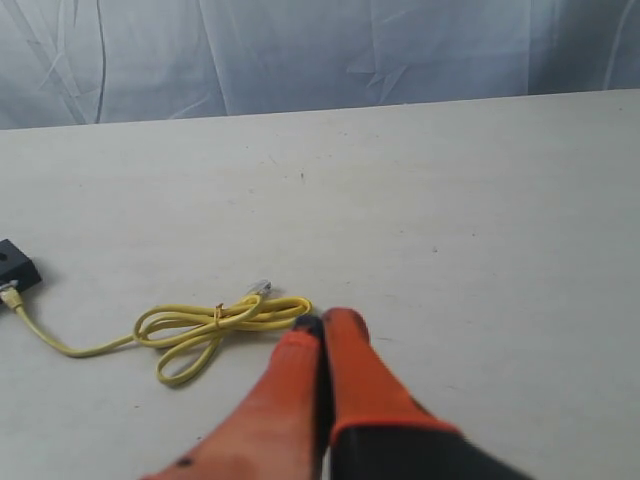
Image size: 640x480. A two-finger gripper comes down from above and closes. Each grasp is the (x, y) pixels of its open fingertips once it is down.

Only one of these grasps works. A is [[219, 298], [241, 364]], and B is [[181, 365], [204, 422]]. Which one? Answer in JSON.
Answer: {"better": "A", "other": "misses"}

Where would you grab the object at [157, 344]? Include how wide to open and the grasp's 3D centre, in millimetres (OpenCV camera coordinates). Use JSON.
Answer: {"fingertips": [[192, 304], [226, 358]], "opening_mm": 63, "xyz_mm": [-78, 78, 352]}

